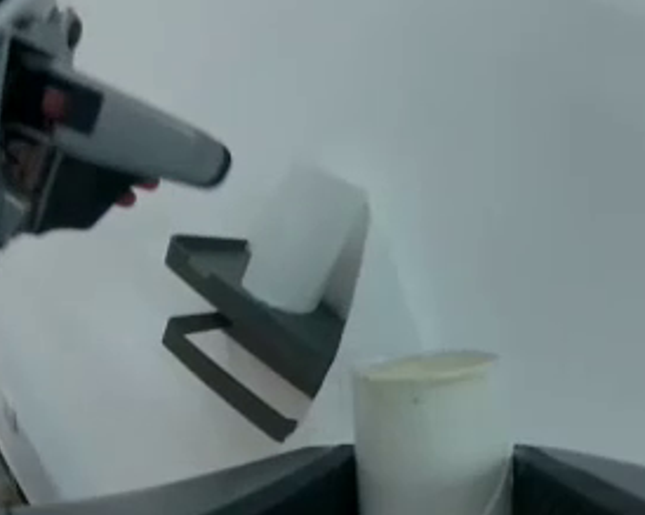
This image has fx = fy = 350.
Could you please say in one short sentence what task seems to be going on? A gripper seems to be picking up or moving a white cylindrical object.
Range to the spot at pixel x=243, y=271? roughly 29.5cm
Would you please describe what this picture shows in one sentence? A white cylindrical object is held between dark jaws in front of a pale surface, with a dark angular piece touching another white shape in the middle and a grey tubular device at the upper left.
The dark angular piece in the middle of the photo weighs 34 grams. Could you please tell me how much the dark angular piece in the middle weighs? 34 grams
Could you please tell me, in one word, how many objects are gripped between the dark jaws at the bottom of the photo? One
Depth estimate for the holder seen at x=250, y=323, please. roughly 23.4cm
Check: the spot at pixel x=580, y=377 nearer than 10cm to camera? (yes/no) no
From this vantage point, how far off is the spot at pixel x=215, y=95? roughly 37.9cm
